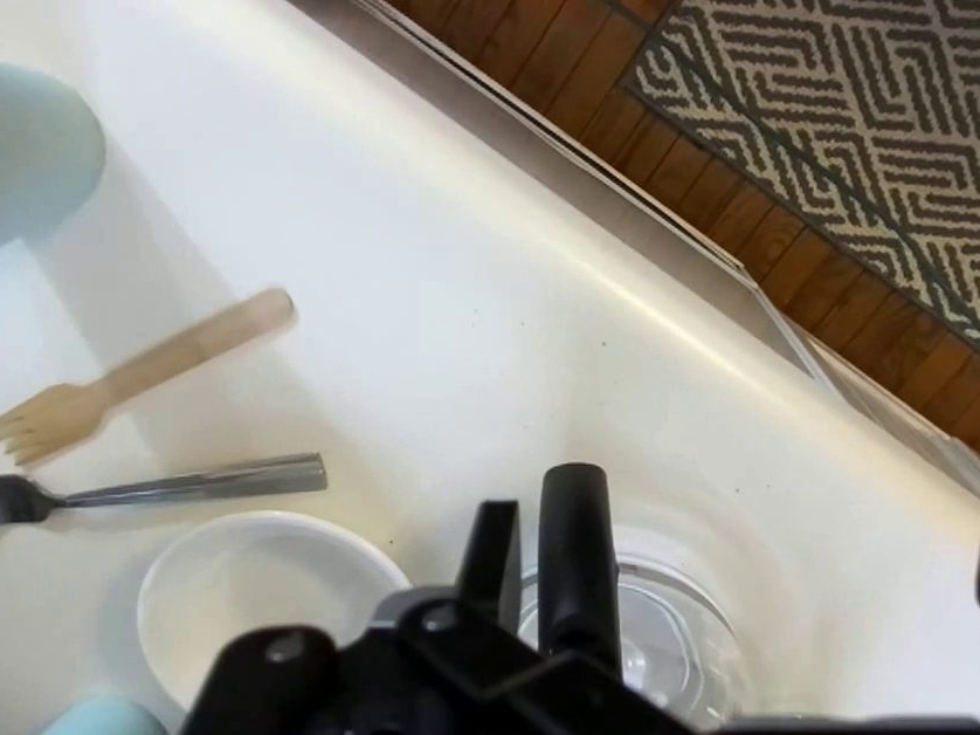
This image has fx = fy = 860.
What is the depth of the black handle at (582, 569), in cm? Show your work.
Physical size ≈ 2.9 cm
Opposite edges: (538, 571), (616, 569)
Apparent size = sqrt((616 - 538)^2 + (571 - 569)^2) = 78 px
Distance from the camera = focal length * physical size / apparent size = 860 * 2.9 / 78 = 32.0 cm
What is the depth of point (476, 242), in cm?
36.9
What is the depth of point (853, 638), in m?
0.447
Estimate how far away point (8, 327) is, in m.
0.381
